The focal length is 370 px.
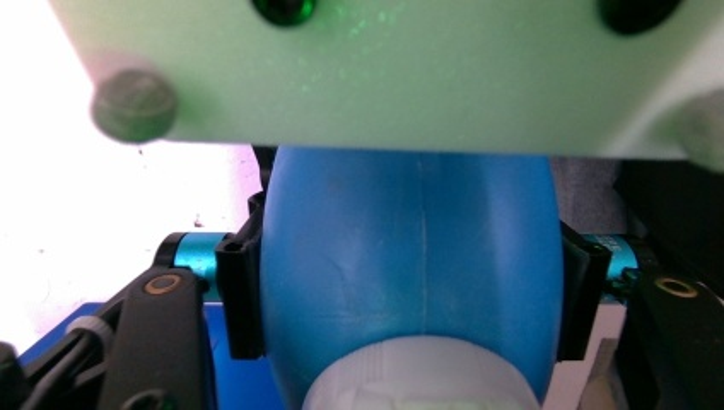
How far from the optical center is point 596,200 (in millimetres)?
374

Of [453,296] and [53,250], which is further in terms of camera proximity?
[53,250]

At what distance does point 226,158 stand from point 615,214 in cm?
37.8

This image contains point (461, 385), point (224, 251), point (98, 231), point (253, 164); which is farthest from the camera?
point (98, 231)

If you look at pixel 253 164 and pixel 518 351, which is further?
pixel 253 164

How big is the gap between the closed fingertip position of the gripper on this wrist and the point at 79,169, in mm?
323

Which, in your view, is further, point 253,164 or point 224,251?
point 253,164

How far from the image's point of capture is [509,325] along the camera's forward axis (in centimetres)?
6.2

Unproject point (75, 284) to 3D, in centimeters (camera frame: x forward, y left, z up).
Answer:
(35.6, 27.7, -7.7)

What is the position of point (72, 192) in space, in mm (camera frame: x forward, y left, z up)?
(321, 253, 11)

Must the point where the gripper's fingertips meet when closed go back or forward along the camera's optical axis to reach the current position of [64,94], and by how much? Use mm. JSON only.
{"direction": "forward", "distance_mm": 178}

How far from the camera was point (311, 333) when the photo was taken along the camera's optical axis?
6.4cm

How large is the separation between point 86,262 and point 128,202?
82 millimetres

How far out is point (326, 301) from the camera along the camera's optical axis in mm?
63

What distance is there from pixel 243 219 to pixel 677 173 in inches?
14.81

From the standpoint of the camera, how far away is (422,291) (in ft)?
0.204

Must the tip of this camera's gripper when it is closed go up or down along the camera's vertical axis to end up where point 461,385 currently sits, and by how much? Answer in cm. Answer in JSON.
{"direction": "down", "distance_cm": 1.7}

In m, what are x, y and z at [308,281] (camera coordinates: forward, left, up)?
(0.065, 0.009, -0.013)

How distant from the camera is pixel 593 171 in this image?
36.9 centimetres

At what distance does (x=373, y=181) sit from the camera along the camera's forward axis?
0.220 ft

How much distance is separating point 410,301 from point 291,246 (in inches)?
0.93

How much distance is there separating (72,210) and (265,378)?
228 millimetres

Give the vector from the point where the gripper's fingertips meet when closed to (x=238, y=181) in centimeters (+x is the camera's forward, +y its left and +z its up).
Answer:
(20.3, 11.5, 2.7)

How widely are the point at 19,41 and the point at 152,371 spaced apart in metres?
0.354

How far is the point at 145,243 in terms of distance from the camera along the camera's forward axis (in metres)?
0.338

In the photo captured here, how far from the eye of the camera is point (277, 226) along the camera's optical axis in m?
0.071

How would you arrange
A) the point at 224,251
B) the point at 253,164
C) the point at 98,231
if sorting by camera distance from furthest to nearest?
1. the point at 98,231
2. the point at 253,164
3. the point at 224,251
